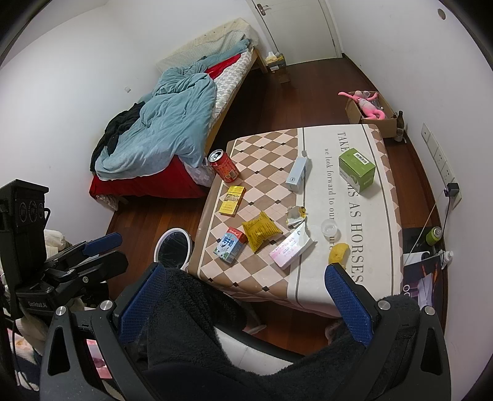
Operator: Find the distance between the yellow bag and the camera. Give it in millimetres. Roughly is fine. Reply in plain English.
Robot: From the viewpoint of this photo, the yellow bag is 457 mm away.
Operator: Give the true size of the red can along its longest axis. Give it in millimetres. Roughly is fine. Reply in plain English.
Robot: At its longest, the red can measures roughly 116 mm.
Operator: width check, the red can vs 30 mm: is it wider
Robot: Yep.
Operator: Which one's further back, the pink toy or the green box? Reply in plain English.
Robot: Between the green box and the pink toy, the one that lies farther from the camera is the pink toy.
Operator: how far apart the yellow bag near (261, 227) and the pink toy near (372, 113)
Give it in millimetres. Roughly is fine. Reply in plain English.
Robot: In the real scene, the yellow bag near (261, 227) and the pink toy near (372, 113) are separated by 1045 mm, point to point.
